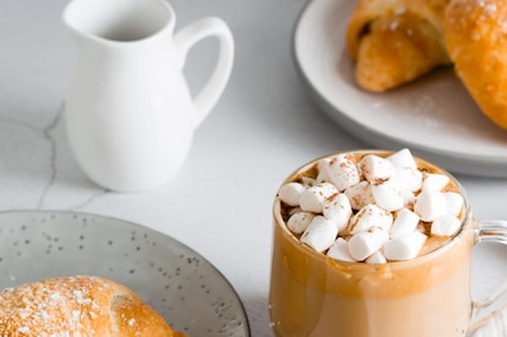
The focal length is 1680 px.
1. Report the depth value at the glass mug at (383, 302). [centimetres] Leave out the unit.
72.0
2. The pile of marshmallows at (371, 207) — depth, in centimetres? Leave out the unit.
71.9
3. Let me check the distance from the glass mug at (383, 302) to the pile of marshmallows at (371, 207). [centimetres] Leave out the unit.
4.1
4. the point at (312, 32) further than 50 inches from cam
no
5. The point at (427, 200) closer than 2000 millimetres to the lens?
yes
